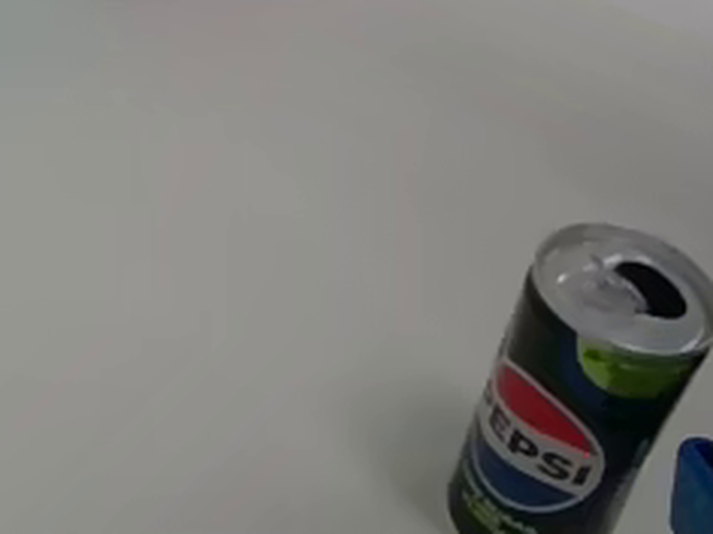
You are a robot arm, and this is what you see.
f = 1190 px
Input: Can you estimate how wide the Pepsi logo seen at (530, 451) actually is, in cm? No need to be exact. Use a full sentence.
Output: The real-world width of the Pepsi logo seen at (530, 451) is close to 4 cm.
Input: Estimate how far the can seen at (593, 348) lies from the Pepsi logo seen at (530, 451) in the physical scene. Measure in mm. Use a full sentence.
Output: The straight-line distance between the Pepsi logo seen at (530, 451) and the can seen at (593, 348) is 44 mm.
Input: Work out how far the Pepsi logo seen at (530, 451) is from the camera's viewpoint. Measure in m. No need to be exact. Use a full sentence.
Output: The range from the camera to the Pepsi logo seen at (530, 451) is 0.33 m.
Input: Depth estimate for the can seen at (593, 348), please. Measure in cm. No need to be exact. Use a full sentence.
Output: The can seen at (593, 348) appears at a camera distance of 31 cm.
